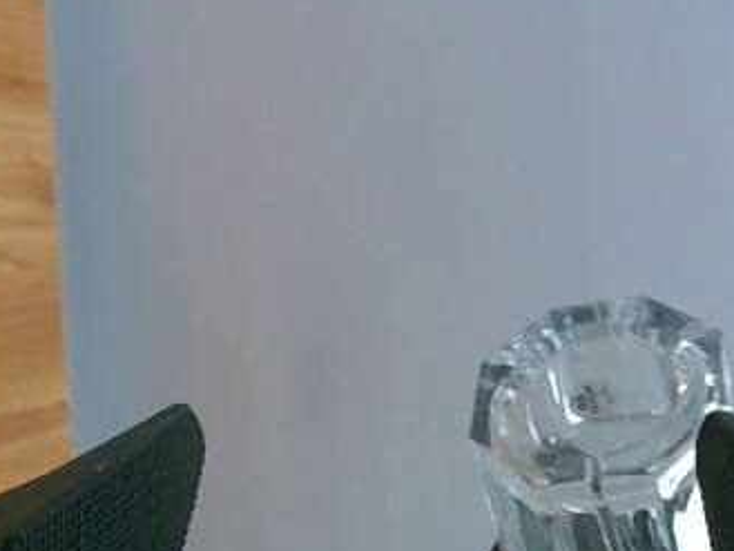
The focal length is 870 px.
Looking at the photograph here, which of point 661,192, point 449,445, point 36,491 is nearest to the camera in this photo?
point 36,491

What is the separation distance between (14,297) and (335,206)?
24.9cm

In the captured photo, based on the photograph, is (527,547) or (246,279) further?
(246,279)

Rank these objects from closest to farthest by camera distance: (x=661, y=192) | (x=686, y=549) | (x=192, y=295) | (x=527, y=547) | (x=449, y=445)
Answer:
1. (x=686, y=549)
2. (x=527, y=547)
3. (x=661, y=192)
4. (x=449, y=445)
5. (x=192, y=295)

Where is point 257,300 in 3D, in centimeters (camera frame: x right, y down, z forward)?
(-8.9, 2.1, 73.5)

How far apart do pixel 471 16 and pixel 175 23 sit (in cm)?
24.9

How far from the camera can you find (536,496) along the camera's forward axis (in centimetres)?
19.8

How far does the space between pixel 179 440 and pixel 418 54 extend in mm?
591

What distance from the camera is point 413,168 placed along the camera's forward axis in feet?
2.283

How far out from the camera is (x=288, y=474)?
2.412 ft

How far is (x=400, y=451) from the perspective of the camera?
708 millimetres

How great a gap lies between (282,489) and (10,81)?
0.380m

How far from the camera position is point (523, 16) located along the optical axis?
0.667 meters

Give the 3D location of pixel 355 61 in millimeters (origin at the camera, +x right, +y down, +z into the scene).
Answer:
(-8, -171, 706)

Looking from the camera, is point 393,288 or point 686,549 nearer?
point 686,549

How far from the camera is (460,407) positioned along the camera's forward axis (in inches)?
27.26

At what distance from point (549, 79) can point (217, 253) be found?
1.004 feet

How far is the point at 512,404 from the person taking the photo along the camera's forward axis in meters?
0.211

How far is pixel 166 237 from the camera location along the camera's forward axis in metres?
0.754

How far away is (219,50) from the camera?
2.417 ft

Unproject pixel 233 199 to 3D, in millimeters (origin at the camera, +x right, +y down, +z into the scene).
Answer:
(-109, -62, 738)

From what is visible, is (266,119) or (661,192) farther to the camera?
(266,119)

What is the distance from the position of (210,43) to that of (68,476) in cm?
67.2
